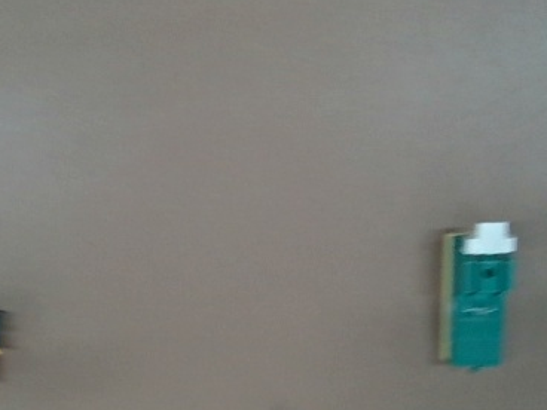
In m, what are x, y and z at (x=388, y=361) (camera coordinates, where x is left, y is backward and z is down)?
(-0.110, -0.561, 0.151)

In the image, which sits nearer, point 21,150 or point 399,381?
point 21,150

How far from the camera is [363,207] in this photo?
55.0cm

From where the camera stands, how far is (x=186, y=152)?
0.54 m

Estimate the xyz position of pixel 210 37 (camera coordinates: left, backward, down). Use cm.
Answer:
(5.9, -53.2, -15.2)

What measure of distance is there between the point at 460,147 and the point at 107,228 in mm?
335

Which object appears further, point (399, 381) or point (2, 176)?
point (399, 381)

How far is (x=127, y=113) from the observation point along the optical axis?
0.53m

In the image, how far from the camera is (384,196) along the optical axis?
55.1 centimetres

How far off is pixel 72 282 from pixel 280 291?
0.20 meters

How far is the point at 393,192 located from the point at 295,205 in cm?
9.1

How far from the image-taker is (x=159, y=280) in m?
0.54

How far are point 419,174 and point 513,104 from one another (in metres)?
0.10

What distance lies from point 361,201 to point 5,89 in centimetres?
35.1

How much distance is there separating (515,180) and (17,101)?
0.47 metres

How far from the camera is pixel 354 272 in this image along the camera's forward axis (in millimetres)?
554

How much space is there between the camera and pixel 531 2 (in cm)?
54.7

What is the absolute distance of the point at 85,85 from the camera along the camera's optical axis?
528mm

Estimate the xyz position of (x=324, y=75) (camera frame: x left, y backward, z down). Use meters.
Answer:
(-0.045, -0.540, -0.118)

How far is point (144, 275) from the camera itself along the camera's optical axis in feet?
1.78
